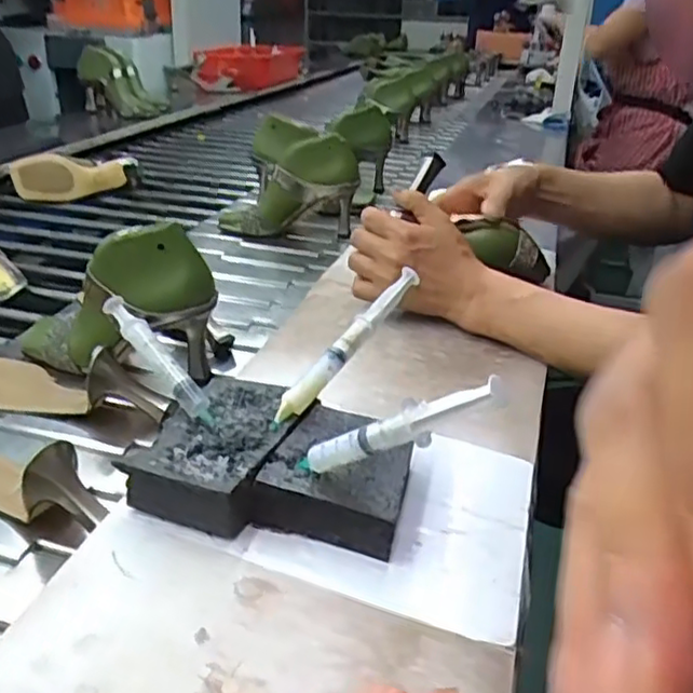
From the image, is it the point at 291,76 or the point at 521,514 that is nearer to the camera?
the point at 521,514

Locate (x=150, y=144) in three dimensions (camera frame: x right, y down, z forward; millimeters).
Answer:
(-473, -488, 1736)

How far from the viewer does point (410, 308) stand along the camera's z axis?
71.0 centimetres

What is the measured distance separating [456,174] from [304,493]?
5.505 feet

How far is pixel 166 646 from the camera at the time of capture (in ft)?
1.188

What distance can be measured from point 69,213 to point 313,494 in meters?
0.946

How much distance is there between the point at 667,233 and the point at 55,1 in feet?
6.901

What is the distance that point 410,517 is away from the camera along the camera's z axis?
45.5cm

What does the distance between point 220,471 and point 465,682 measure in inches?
7.27

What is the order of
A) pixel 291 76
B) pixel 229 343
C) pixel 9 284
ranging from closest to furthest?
pixel 229 343 < pixel 9 284 < pixel 291 76

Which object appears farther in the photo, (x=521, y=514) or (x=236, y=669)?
(x=521, y=514)

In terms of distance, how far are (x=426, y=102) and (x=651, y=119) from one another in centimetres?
69.8

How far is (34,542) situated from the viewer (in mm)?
498

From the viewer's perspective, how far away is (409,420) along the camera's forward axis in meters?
0.382

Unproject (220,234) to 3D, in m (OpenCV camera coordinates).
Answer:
(-0.191, -0.170, 1.095)

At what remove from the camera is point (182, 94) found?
2.358m

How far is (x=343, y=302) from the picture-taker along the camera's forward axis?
0.741 m

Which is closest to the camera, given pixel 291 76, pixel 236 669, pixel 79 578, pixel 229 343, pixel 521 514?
pixel 236 669

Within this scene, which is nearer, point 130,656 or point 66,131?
point 130,656

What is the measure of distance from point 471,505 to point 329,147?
2.271ft

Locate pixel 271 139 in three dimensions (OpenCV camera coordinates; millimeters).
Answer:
(-123, -339, 1181)

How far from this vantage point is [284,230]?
3.677ft

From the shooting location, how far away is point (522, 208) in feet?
2.773
